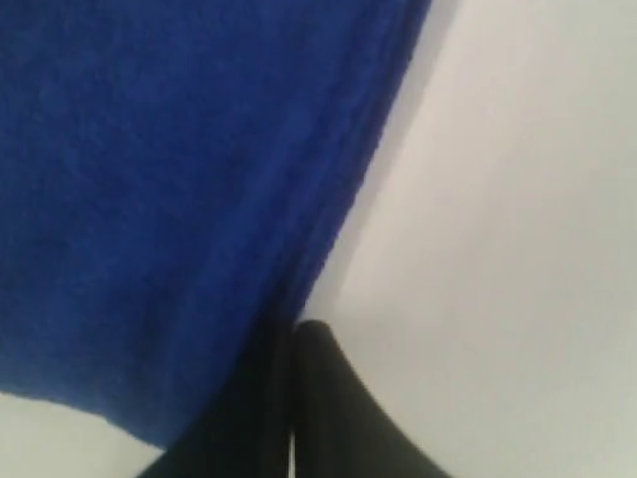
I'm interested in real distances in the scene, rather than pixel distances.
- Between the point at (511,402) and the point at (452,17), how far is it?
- ~8.0 cm.
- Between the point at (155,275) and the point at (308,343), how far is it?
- ~3.4 cm.
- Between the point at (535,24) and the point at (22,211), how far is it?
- ~10.1 cm.
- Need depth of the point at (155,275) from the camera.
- ~11.8 cm.
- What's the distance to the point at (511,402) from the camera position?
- ~13.7 cm.
